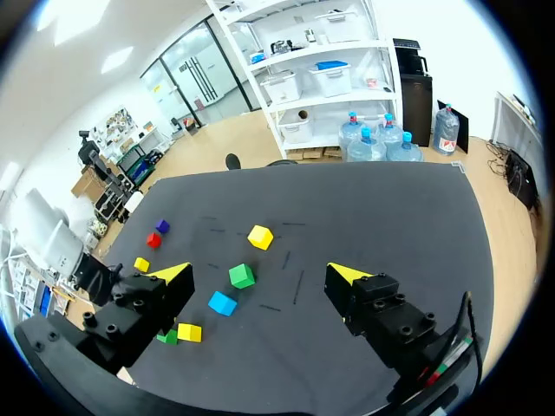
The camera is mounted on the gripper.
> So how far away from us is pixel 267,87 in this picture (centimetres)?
about 126.0 centimetres
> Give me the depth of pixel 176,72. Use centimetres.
about 290.0 centimetres
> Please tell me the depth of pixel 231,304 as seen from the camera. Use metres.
about 0.261 metres
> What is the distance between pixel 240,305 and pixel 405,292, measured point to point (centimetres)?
about 26.0 centimetres
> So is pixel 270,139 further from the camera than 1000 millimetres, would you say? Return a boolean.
true
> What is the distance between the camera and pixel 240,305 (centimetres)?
about 26.8 centimetres
